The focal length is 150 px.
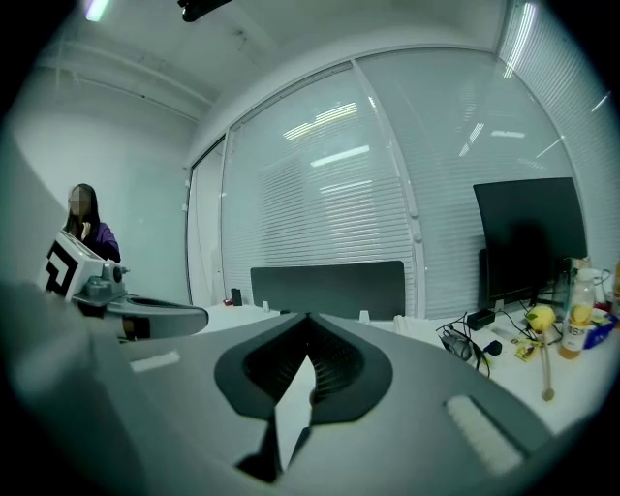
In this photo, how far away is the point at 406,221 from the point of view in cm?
50.5

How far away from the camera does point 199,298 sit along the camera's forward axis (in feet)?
5.152

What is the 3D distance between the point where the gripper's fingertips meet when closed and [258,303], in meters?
0.812

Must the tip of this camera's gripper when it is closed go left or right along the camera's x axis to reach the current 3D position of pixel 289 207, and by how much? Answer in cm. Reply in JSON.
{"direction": "left", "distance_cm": 10.8}

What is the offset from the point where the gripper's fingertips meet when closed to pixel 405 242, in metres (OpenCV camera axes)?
(0.371, -0.050, 0.399)

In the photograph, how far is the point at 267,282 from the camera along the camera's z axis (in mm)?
756

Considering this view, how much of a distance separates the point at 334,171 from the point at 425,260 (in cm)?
54.3

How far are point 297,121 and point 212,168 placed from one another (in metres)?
1.358

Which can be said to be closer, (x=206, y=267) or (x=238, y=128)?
(x=238, y=128)

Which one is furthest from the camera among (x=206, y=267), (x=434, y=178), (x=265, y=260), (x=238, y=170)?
(x=206, y=267)

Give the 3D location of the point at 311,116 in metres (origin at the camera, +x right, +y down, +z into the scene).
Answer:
(0.003, -0.747, 0.713)

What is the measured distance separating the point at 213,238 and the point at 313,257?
1.603 metres

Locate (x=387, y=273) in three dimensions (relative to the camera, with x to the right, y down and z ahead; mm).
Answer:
(286, 118, 499)

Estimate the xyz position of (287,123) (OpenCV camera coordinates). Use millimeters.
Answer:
(-154, -771, 790)

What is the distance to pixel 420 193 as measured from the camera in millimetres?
480

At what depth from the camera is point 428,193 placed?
466 millimetres

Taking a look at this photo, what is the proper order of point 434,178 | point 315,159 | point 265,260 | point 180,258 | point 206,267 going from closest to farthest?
point 434,178 < point 315,159 < point 265,260 < point 180,258 < point 206,267

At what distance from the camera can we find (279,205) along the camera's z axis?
78.1cm

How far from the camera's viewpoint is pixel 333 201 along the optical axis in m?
0.643

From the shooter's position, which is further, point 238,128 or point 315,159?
point 238,128

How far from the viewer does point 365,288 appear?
0.535 metres

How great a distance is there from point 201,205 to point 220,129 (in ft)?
3.175

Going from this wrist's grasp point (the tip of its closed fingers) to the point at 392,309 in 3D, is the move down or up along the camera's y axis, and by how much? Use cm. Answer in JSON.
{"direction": "down", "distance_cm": 20.5}

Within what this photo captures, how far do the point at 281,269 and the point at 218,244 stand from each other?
2.182 feet

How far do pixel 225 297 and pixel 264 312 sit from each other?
1.585 ft

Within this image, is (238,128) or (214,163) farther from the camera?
(214,163)

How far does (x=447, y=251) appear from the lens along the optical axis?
1.416 ft
